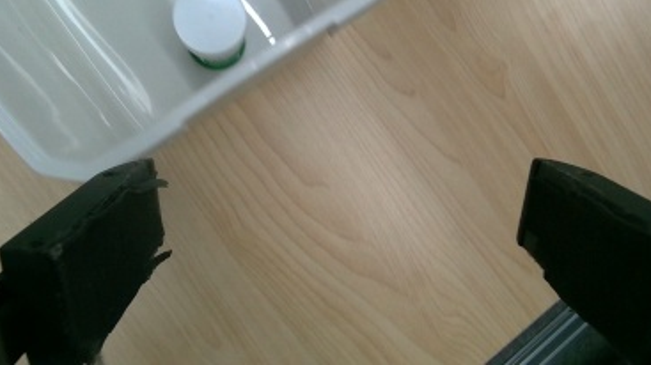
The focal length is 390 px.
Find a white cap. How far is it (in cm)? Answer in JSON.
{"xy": [208, 7], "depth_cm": 20.8}
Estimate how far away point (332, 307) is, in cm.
28.7
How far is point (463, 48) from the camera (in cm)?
29.9
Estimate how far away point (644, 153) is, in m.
0.327
